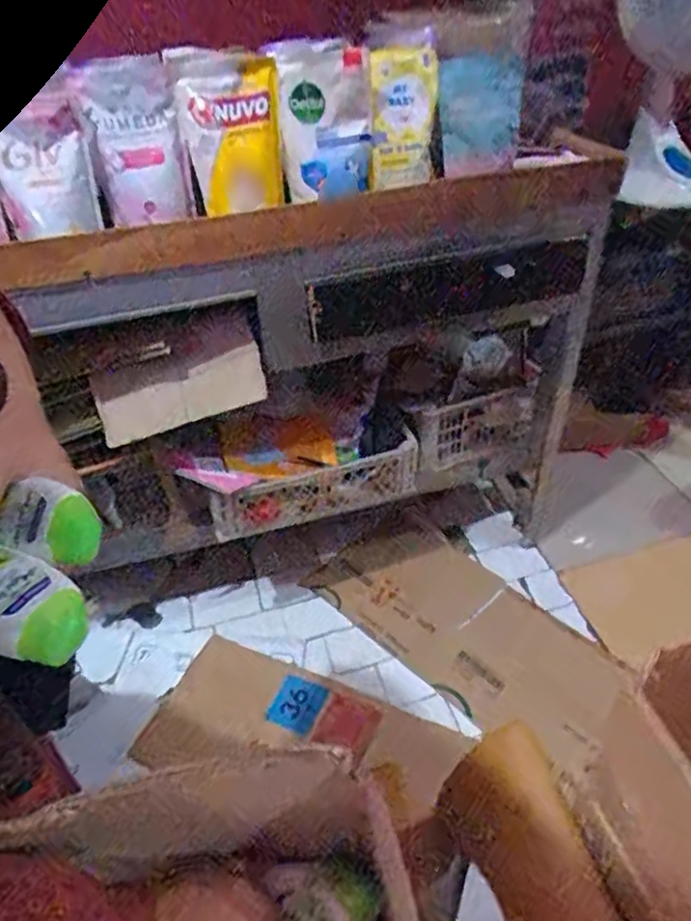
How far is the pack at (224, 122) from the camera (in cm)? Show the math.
Opposite edges: (212, 50), (237, 213)
True size: about 21.4 cm
Size in pixels = sqrt((237 - 212)^2 + (213 - 50)^2) = 165 px
Focal length: about 640 px
Distance from the camera = focal length * true size / size in pixels = 640 * 21.4 / 165 = 83.0 cm
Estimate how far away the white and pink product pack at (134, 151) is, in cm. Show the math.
Opposite edges: (112, 58), (161, 223)
True size: about 22.9 cm
Size in pixels = sqrt((161 - 112)^2 + (223 - 58)^2) = 172 px
Distance from the camera = focal length * true size / size in pixels = 640 * 22.9 / 172 = 85.2 cm
